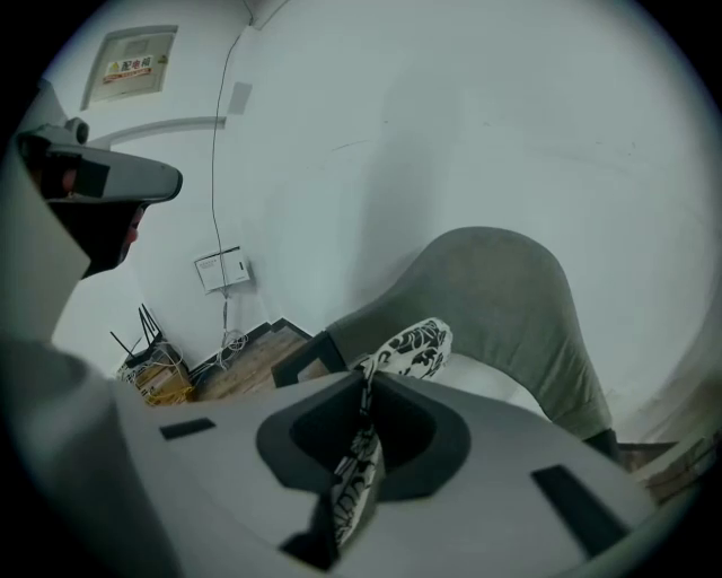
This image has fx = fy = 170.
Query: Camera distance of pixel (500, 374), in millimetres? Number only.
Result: 267
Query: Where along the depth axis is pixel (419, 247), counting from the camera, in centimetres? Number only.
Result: 42.8
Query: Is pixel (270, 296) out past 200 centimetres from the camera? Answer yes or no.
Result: No
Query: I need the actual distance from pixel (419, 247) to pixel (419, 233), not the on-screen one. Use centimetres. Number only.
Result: 3.8
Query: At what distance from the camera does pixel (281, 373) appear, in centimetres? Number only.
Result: 23.3
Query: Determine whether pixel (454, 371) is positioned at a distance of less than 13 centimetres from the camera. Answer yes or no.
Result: No
